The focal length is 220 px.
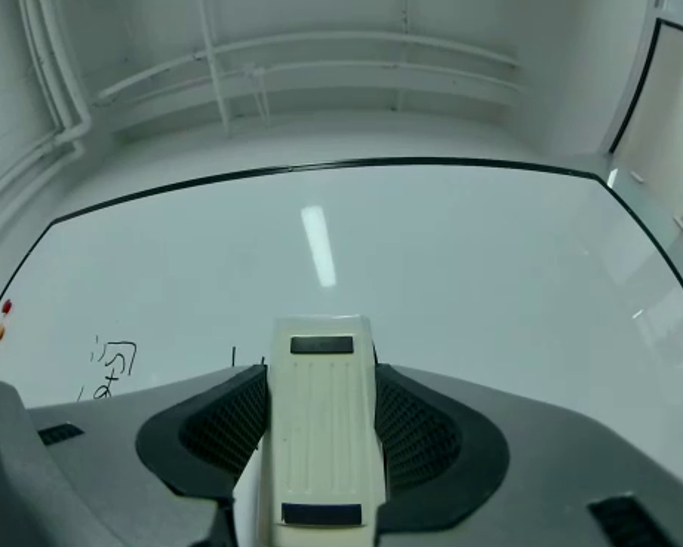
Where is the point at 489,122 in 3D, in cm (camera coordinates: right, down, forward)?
(146.5, -142.5, 168.2)

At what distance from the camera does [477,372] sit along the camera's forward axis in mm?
126

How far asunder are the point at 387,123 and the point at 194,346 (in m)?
1.79

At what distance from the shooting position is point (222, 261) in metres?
0.19

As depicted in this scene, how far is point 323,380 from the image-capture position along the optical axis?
0.328ft

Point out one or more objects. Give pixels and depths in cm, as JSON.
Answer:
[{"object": "eraser", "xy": [323, 426], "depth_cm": 8.8}]

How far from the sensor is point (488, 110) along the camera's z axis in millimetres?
1621

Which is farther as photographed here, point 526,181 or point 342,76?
point 342,76

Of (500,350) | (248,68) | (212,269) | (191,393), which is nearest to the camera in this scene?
(191,393)

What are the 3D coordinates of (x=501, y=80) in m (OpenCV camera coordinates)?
(1.280, -1.454, 1.175)

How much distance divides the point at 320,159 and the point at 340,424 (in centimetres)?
114.7

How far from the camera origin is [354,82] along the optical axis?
1.35 meters

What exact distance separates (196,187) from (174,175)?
1.10 meters

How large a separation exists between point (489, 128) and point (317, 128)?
156.3cm

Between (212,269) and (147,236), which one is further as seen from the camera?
(147,236)

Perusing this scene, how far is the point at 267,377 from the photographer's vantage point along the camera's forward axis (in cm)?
9.9

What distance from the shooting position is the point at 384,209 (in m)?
0.22

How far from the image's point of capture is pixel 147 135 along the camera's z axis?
1526 mm
